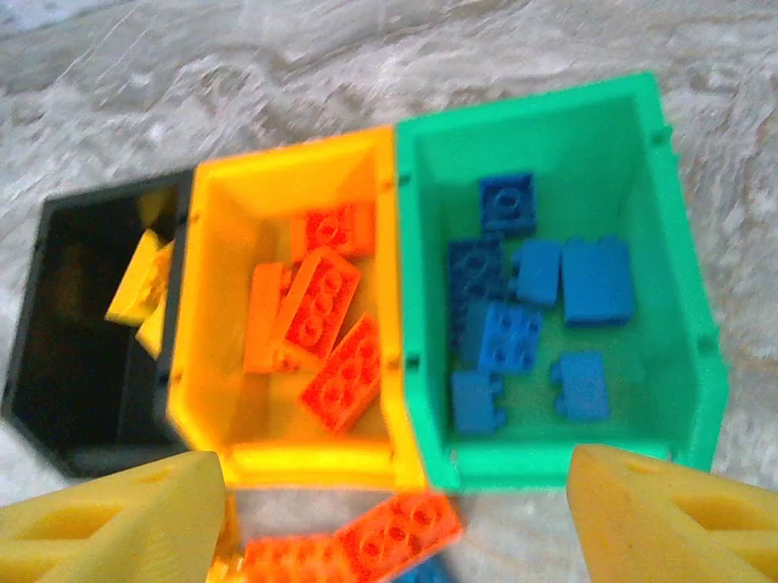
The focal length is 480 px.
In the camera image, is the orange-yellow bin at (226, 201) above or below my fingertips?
Above
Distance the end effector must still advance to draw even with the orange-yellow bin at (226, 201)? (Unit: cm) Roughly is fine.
Approximately 21 centimetres
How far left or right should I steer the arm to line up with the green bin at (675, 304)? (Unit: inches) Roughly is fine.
Right by 4 inches
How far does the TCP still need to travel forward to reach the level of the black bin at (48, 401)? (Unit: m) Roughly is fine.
Approximately 0.17 metres
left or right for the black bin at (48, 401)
Left
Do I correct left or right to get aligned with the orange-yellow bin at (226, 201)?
Left
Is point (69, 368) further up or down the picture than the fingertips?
Up
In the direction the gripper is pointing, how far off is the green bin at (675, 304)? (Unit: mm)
Approximately 97 millimetres
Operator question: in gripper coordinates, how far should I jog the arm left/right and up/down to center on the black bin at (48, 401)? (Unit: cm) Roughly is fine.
Left by 21 centimetres and down by 11 centimetres
